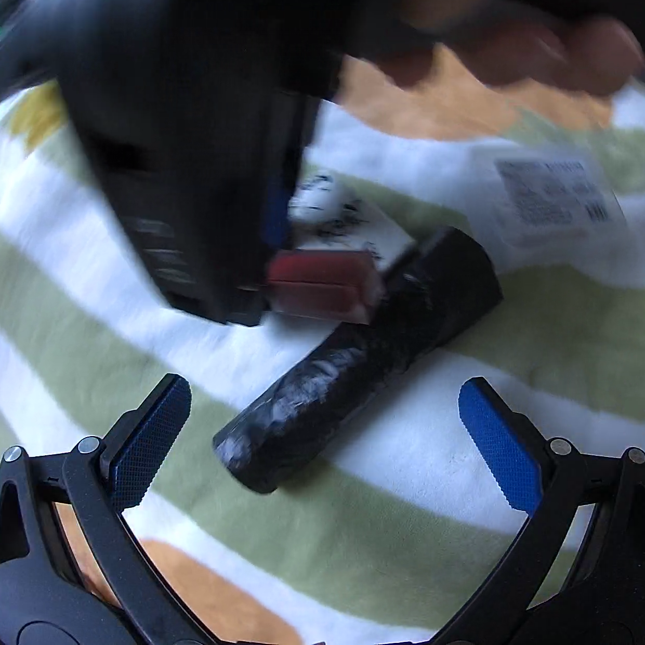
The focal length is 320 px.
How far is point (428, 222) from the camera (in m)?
0.155
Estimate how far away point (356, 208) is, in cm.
13.9
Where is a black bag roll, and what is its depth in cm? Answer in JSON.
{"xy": [443, 291], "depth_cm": 12.1}
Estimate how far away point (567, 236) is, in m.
0.138
